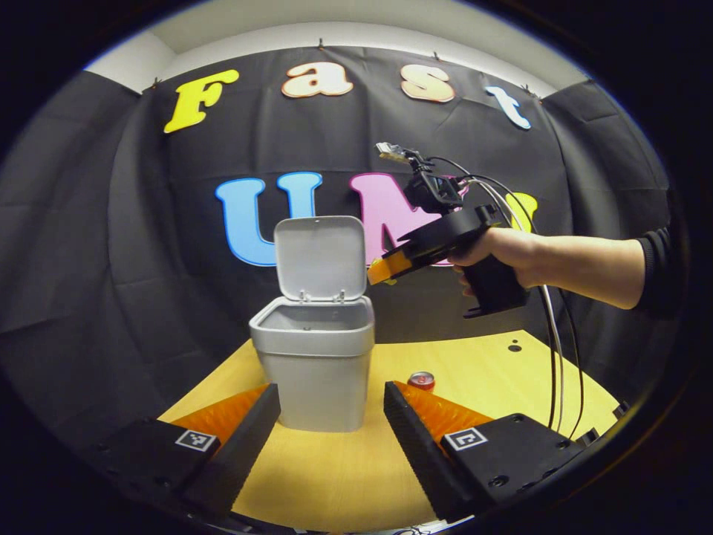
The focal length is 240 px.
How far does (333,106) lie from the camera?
0.579m

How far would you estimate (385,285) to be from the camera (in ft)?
2.463

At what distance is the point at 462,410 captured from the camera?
90mm

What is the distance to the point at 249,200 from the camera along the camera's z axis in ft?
2.092

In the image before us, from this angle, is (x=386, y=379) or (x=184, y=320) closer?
(x=386, y=379)

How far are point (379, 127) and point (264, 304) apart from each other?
760 mm

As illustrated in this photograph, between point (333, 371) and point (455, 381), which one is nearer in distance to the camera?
point (333, 371)

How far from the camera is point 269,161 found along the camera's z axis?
61.8 cm

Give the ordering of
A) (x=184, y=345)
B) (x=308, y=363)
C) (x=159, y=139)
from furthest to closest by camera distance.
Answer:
(x=184, y=345) → (x=159, y=139) → (x=308, y=363)

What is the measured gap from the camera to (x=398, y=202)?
666mm

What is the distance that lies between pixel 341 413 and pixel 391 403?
0.358 meters

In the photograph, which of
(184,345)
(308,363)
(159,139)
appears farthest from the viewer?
(184,345)

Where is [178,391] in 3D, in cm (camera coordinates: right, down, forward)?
(-76.9, 62.2, 68.7)

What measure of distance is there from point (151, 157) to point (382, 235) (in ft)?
2.977

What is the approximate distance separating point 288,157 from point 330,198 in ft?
0.641

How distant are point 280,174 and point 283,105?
11.17 inches

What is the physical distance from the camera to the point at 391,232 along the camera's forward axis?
0.695 metres

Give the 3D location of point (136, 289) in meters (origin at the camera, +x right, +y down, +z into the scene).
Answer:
(-0.772, 0.081, 0.565)

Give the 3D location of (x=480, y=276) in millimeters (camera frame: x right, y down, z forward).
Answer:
(137, 10, 237)

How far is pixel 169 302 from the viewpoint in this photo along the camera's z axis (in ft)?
2.286

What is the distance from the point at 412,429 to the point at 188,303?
0.943 metres

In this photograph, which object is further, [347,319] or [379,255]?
[379,255]

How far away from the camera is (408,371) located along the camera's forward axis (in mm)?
638
